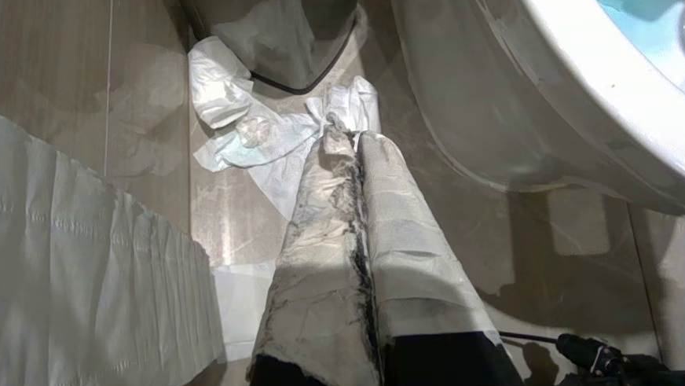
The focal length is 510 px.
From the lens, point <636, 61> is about twenty-five centimetres away.
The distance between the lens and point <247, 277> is sixty-eight centimetres.
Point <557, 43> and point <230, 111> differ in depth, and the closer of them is point <557, 43>.
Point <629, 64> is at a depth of twenty-five centimetres.
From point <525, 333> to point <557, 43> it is fifty-one centimetres.
